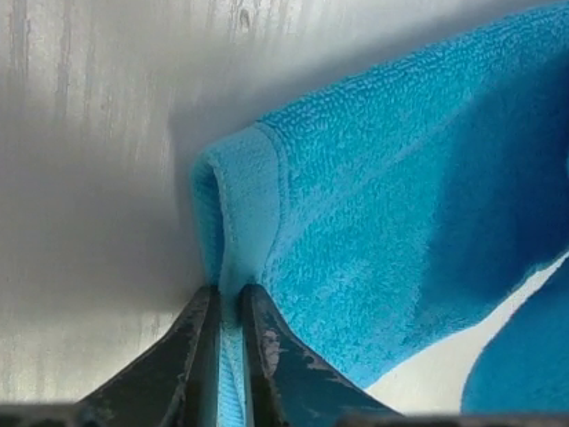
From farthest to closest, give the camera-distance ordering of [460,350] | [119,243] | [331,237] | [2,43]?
[460,350], [331,237], [119,243], [2,43]

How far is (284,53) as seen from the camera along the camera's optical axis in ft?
0.42

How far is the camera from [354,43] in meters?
0.14

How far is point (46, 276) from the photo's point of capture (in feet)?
0.38

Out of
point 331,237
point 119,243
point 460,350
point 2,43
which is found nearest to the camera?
point 2,43

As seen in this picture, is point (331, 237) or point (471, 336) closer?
point (331, 237)

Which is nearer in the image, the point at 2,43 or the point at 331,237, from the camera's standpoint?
the point at 2,43

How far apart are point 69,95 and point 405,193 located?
9.8cm

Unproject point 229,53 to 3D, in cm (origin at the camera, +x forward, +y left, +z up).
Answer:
(12.0, 1.1, 3.2)

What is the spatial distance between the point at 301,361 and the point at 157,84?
5.8 cm

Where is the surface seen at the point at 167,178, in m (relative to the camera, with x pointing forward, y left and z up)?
(0.124, 0.025, 0.007)

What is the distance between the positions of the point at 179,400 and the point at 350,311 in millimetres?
107

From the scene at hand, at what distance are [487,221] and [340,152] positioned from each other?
0.265ft

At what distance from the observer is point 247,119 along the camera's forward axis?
0.13 m

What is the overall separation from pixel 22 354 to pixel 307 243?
0.07 metres

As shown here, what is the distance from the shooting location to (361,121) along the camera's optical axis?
14.1 centimetres

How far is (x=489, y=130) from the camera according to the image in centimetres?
17.7

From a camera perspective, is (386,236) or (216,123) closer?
(216,123)

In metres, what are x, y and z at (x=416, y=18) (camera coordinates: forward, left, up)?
(0.151, -0.032, 0.048)

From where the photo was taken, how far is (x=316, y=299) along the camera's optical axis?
0.540 feet

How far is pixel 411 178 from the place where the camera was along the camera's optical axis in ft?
0.54

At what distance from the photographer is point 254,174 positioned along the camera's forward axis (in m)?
0.13

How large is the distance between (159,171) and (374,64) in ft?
0.20
